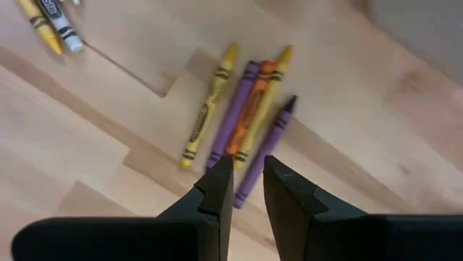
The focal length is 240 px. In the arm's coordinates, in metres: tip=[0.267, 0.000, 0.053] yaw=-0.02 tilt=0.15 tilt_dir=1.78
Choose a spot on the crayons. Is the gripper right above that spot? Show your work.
Crayons: at (242, 115)
Where the gripper would land: (248, 138)
Gap right in the picture ≈ -0.004 m
Gap up in the picture ≈ 0.016 m
Picture right, in the arm's axes = (cos(yaw), sin(yaw)) = (cos(-0.02), sin(-0.02)) = (1.000, -0.020)
Picture up, in the arm's axes = (-sin(yaw), cos(yaw)) = (0.020, 1.000)
Move = gap right · picture right + gap up · picture up = -0.004 · (1.000, -0.020) + 0.016 · (0.020, 1.000) = (-0.004, 0.016) m
Target = tip + move = (0.267, 0.000) + (-0.004, 0.016) = (0.263, 0.016) m
Distance to move = √((-0.004)² + 0.016²) = 0.016 m
Lined up (within 0.02 m)? 0.016 < 0.02, so yes
